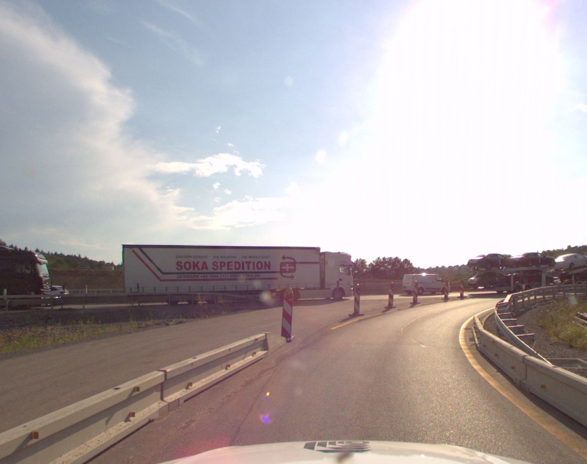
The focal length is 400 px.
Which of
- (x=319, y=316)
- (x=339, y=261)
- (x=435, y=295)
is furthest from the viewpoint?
(x=435, y=295)

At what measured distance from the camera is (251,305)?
2557 centimetres

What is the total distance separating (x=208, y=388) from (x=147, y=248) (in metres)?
23.0

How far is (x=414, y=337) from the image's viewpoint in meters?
11.6

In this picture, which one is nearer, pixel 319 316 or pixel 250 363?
pixel 250 363

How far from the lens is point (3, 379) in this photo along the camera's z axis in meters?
6.67

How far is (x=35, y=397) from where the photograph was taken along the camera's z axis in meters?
5.56

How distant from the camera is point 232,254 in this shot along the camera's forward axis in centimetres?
2889

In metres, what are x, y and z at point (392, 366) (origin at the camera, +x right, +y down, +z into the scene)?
(1.95, 2.59, 7.43)

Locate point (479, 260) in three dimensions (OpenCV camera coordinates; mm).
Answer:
(17360, 2556, 35762)

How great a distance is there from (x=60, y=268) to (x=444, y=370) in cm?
5172

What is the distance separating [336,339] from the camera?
11.3 meters

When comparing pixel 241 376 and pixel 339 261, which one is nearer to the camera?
pixel 241 376

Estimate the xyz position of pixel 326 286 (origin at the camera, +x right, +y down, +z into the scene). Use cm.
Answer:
(272, 422, 3084)

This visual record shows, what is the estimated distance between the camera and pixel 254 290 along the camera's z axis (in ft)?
97.0

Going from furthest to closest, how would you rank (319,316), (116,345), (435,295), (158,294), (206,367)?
(435,295)
(158,294)
(319,316)
(116,345)
(206,367)

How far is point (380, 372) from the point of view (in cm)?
699

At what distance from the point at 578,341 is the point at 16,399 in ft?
40.9

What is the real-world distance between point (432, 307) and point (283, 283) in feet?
37.5

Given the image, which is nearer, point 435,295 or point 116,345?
point 116,345

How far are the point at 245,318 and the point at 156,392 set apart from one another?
1275cm

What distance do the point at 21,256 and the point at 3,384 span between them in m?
22.4

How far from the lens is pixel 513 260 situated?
37.1 m
